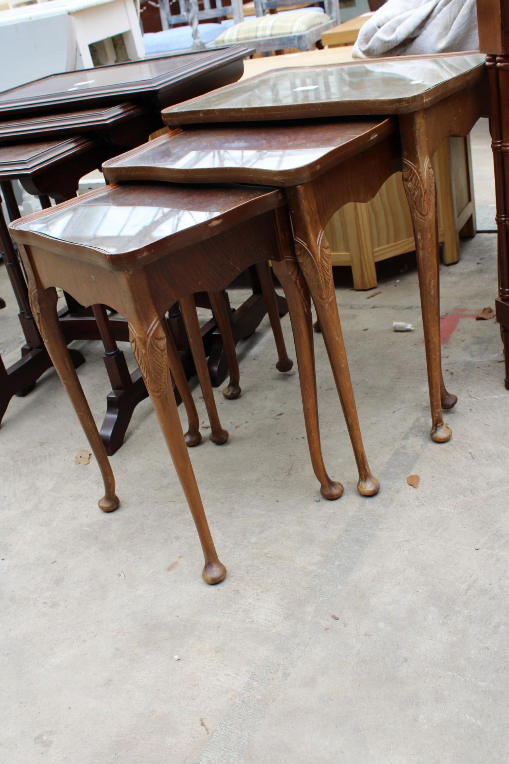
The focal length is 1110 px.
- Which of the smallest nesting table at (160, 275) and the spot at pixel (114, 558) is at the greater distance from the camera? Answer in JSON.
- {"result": "spot at pixel (114, 558)"}
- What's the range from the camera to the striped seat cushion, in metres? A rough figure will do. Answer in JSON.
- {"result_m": 3.5}
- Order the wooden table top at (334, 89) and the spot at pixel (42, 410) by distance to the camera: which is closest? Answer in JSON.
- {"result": "wooden table top at (334, 89)"}
